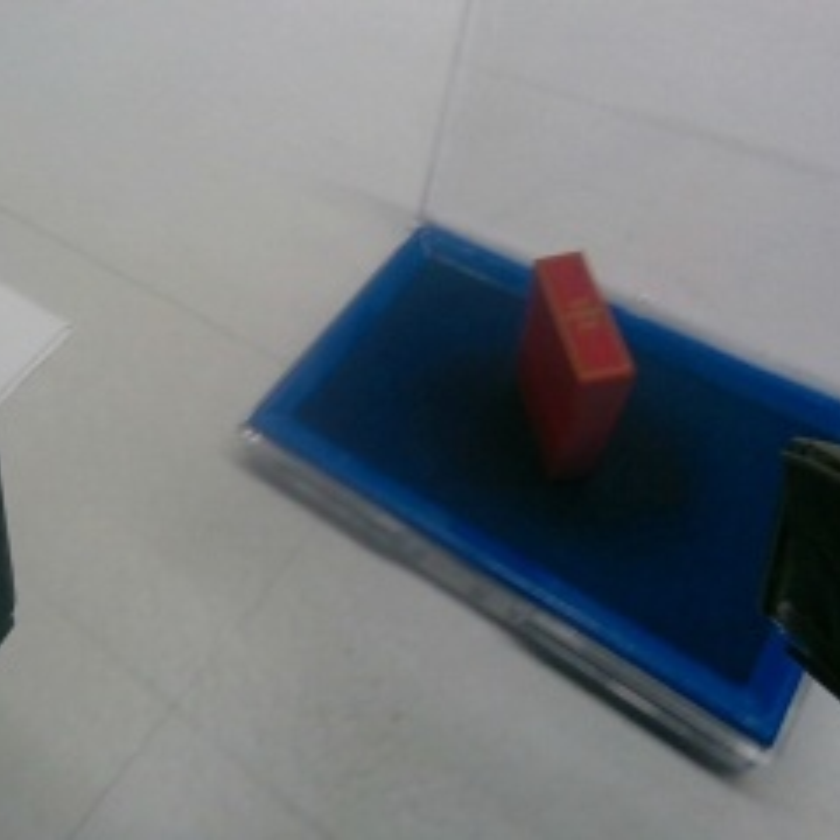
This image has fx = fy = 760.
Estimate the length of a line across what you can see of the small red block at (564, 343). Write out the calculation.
Actual size ≈ 4.2 cm
Opposite edges: (536, 263), (601, 448)
Apparent size = sqrt((601 - 536)^2 + (448 - 263)^2) = 196 px
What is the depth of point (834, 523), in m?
0.078
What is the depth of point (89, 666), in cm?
18.5
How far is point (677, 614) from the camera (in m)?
0.159
